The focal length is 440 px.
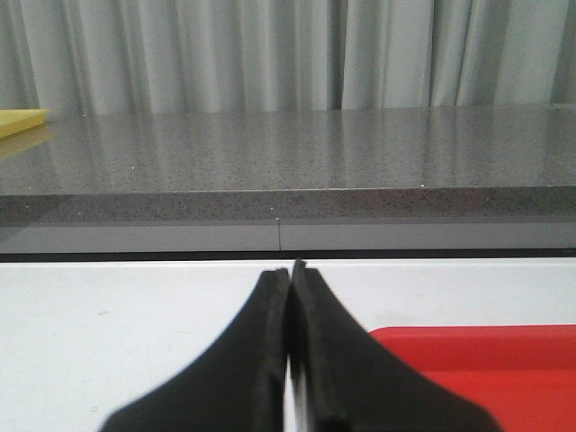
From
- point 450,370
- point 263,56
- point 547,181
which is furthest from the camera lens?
point 263,56

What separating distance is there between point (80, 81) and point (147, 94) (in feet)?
0.58

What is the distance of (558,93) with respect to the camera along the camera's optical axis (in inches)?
42.71

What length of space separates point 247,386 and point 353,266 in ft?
1.61

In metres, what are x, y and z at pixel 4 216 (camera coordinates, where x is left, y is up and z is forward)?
(0.366, -0.026, 0.572)

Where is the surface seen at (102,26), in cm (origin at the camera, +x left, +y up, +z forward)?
(44.4, 40.3, 105.9)

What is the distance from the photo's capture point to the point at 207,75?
1.07 meters

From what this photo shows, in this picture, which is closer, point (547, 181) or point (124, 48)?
point (547, 181)

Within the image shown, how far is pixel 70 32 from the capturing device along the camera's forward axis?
1087 mm

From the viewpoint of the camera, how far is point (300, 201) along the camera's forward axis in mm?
542

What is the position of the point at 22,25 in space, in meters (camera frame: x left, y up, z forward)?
(0.640, 0.409, 1.066)

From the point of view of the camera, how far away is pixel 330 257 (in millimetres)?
579

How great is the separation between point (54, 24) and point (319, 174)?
2.826 ft

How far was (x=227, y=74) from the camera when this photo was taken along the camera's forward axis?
42.36 inches

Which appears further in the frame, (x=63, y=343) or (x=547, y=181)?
(x=547, y=181)

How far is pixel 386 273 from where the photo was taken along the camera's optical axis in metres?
0.53

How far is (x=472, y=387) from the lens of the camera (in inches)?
13.99

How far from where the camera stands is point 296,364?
10.1cm

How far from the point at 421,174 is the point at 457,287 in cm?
15.3

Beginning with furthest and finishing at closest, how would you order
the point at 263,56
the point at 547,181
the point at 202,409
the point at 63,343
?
the point at 263,56 > the point at 547,181 > the point at 63,343 > the point at 202,409

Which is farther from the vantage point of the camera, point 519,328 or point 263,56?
point 263,56

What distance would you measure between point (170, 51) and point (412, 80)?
0.59 metres

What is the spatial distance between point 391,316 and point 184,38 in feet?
2.86
